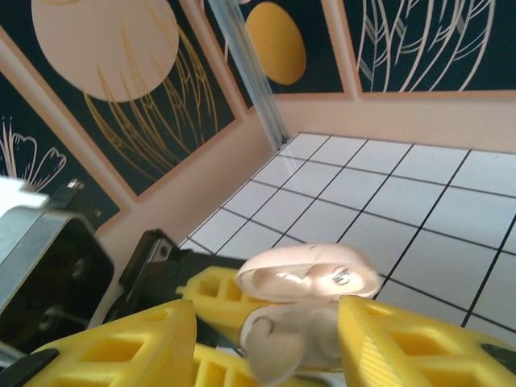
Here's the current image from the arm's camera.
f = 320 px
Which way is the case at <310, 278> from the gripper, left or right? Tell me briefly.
Hmm, right.

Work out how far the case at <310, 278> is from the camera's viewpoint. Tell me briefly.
Roughly 4.7 inches from the viewpoint.

